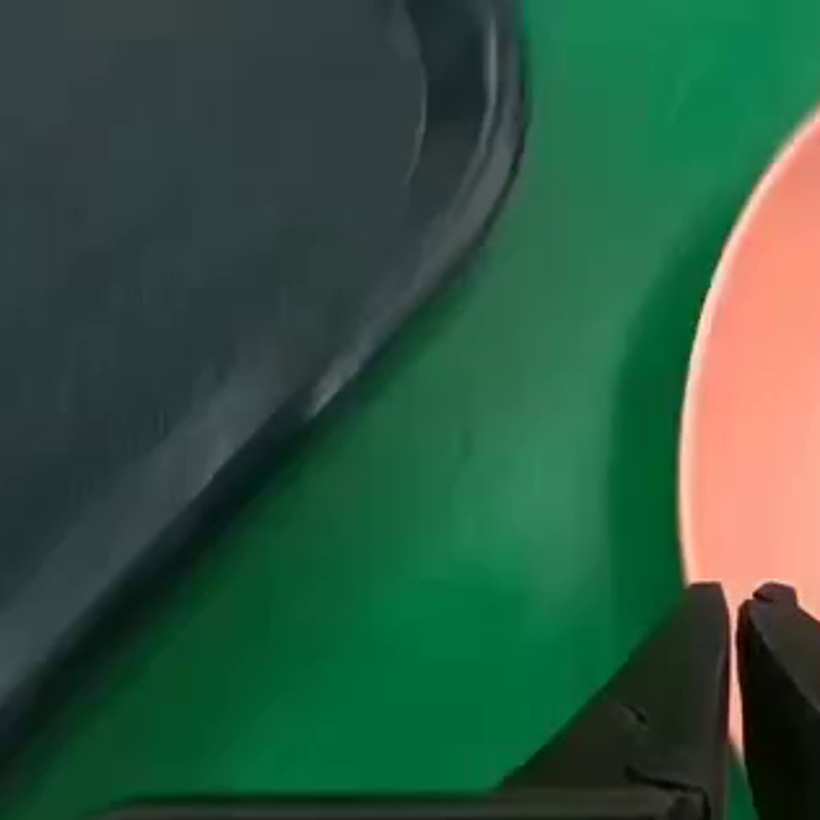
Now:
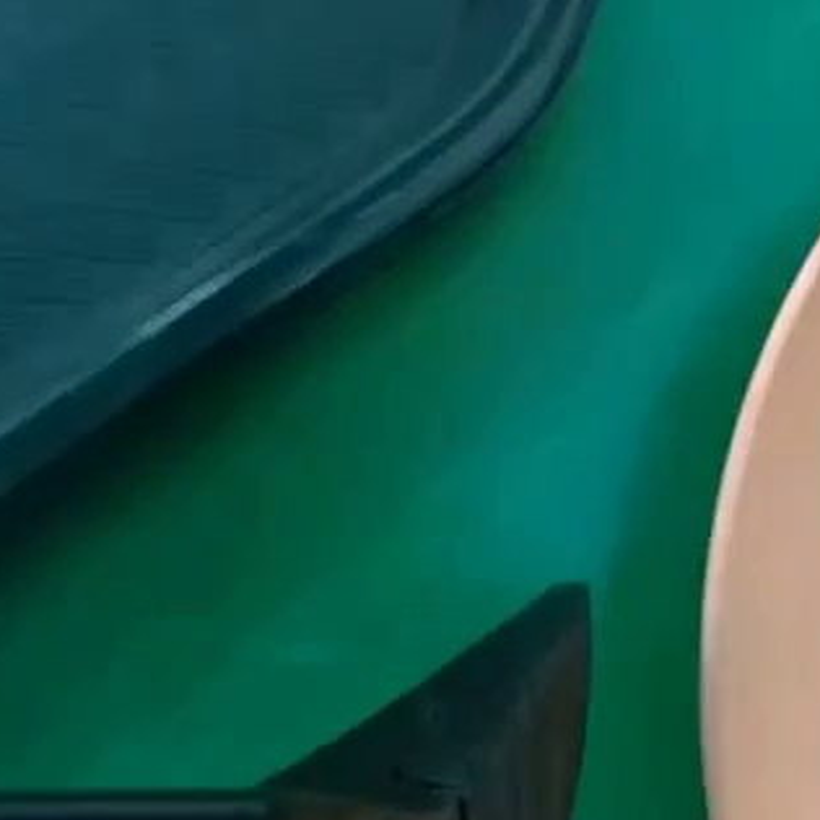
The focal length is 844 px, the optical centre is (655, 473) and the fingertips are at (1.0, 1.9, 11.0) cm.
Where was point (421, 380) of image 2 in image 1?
[436, 414]
